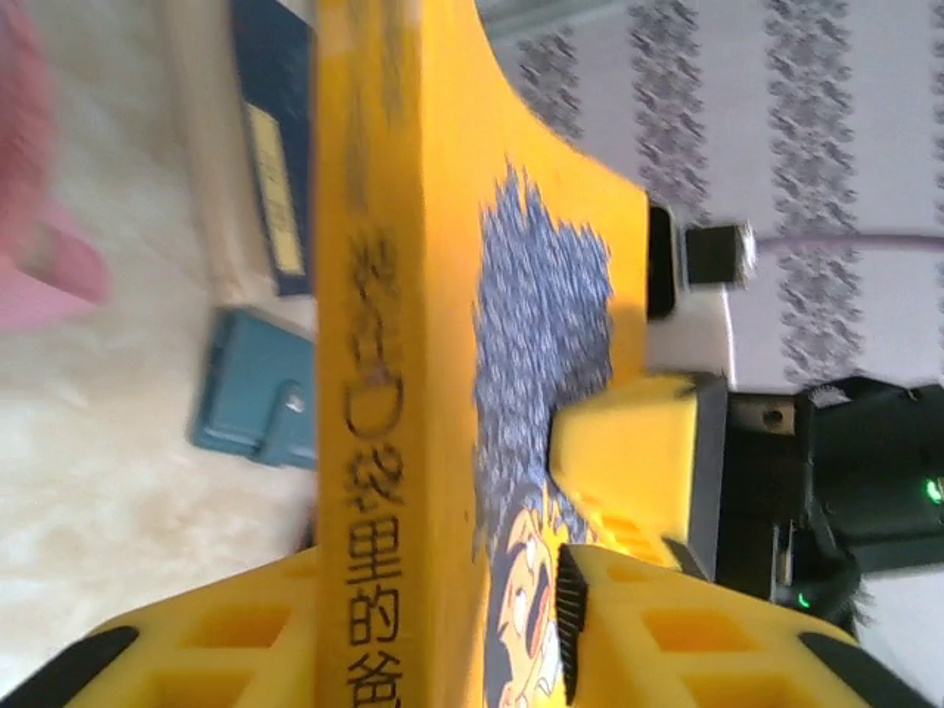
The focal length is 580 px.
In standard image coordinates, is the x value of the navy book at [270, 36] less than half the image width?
yes
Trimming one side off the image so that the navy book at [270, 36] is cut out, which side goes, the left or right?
left
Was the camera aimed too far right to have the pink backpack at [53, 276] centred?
yes
